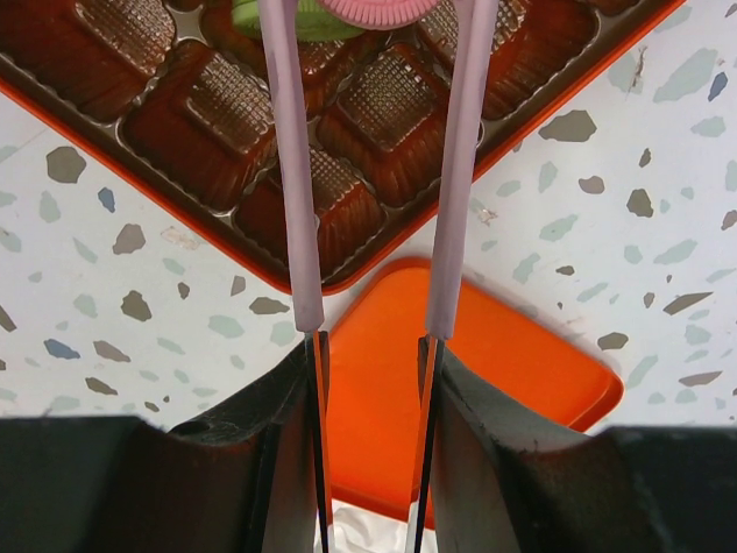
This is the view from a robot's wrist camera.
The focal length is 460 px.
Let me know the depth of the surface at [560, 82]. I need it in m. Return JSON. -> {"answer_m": 0.139}
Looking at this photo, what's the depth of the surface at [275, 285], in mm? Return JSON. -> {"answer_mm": 167}
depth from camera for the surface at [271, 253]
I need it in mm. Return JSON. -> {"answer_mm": 169}
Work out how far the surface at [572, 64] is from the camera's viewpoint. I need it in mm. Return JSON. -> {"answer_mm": 138}
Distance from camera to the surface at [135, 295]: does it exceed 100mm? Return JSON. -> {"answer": true}
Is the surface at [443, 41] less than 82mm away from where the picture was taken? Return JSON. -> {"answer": false}
